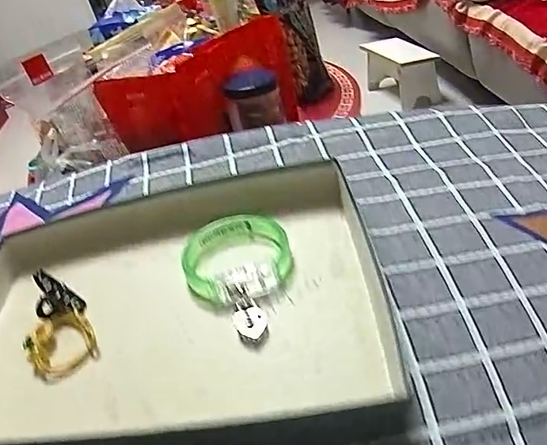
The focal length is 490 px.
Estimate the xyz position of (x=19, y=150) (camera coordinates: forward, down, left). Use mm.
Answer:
(2256, -432, 1265)

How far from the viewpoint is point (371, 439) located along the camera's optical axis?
21.9 cm

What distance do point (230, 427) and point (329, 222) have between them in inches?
7.44

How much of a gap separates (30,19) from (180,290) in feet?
15.746

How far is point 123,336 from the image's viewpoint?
30.0 cm

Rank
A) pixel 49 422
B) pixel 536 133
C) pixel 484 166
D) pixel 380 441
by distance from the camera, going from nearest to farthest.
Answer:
1. pixel 380 441
2. pixel 49 422
3. pixel 484 166
4. pixel 536 133

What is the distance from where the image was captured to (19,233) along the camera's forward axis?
1.240ft

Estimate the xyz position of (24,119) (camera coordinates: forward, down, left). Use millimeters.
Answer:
(2653, -700, 1448)

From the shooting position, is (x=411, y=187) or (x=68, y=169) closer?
(x=411, y=187)

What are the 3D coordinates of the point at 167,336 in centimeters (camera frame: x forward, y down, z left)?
(29.3, 7.0, 6.6)

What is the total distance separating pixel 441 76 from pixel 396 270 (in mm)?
1745

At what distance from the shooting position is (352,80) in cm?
108.9

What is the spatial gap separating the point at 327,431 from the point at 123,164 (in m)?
0.374

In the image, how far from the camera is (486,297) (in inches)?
11.08

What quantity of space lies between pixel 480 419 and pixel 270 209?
217 millimetres

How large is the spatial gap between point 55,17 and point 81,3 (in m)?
0.274

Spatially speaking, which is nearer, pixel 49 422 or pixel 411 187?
pixel 49 422

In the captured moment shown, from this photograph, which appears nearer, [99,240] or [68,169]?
[99,240]

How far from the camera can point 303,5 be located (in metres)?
0.969

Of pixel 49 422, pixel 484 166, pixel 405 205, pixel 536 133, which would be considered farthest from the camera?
pixel 536 133

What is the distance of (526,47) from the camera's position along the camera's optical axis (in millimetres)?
1091

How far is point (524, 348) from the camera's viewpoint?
0.247m

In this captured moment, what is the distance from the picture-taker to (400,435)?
8.60 inches
